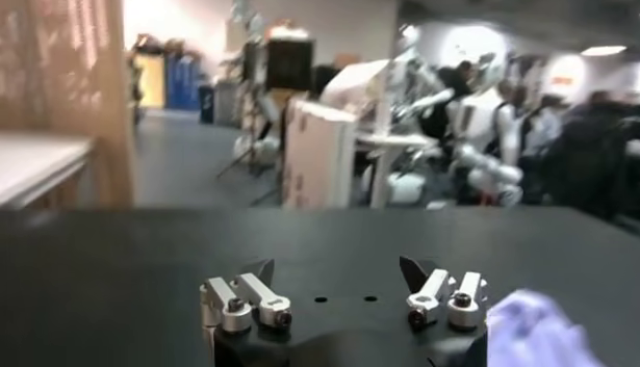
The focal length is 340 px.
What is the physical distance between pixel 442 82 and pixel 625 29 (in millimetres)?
3961

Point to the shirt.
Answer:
(534, 336)

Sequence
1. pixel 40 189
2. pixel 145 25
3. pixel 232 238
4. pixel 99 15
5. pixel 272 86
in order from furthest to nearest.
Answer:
pixel 145 25 > pixel 272 86 > pixel 99 15 > pixel 40 189 > pixel 232 238

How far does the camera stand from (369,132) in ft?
5.135

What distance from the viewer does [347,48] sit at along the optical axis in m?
6.325

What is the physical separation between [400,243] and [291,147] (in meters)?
1.396

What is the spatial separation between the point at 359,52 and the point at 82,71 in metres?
5.919

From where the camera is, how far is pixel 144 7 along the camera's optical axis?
5.699 m

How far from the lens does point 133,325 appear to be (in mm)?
317

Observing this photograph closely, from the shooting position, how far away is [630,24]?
463.2cm

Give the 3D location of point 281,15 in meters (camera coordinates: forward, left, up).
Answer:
(6.070, 0.685, 2.996)

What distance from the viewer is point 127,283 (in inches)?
14.71

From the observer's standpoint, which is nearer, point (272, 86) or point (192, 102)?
point (272, 86)

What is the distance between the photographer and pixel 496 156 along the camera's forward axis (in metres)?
2.003

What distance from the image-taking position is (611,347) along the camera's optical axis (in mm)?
355

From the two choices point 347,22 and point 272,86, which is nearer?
point 272,86

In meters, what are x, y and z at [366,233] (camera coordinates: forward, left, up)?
(0.555, -0.076, -0.081)

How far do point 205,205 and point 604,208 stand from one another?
2.890m
